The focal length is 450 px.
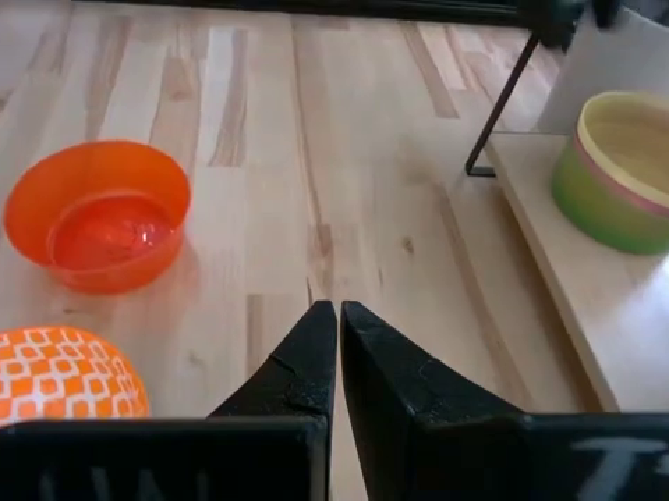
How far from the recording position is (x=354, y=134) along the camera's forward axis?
0.440 meters

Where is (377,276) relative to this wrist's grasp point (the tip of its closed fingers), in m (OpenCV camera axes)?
(0.028, 0.000, 0.231)

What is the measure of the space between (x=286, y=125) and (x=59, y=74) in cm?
23.4

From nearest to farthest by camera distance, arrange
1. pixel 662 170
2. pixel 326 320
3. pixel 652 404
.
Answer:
pixel 326 320
pixel 652 404
pixel 662 170

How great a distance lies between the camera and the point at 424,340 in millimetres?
314

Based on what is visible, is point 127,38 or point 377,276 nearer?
point 377,276

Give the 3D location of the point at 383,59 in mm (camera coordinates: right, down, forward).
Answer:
(57, -223, 532)

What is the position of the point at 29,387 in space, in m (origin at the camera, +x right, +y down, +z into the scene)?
(-0.157, 0.071, 0.221)

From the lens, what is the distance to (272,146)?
16.21 inches

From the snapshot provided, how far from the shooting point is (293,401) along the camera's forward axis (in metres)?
0.061

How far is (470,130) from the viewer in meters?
0.471

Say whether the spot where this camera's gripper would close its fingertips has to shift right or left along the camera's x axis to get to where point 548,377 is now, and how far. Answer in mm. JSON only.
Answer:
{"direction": "right", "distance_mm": 139}

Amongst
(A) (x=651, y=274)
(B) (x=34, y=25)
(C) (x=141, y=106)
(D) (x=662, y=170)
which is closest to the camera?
(A) (x=651, y=274)

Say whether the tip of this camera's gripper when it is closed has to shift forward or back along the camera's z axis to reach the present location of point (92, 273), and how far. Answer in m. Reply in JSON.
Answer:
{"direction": "forward", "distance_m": 0.155}

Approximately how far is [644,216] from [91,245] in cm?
37.3

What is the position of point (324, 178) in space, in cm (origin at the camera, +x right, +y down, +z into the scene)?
(-1.0, -6.2, 39.6)

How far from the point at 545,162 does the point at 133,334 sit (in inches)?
13.37

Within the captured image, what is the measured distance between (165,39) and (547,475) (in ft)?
1.842

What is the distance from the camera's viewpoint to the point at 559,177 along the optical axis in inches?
13.57

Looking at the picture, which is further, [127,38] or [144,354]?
[127,38]

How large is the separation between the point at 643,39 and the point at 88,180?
435 millimetres

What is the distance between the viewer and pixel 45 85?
0.417 meters

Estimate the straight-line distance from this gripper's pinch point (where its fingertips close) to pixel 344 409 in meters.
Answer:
0.184

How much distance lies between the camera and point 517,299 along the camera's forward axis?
347mm

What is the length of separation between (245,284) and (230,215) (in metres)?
0.067

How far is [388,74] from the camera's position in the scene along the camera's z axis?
51.3 centimetres

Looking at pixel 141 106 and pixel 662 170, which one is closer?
pixel 662 170
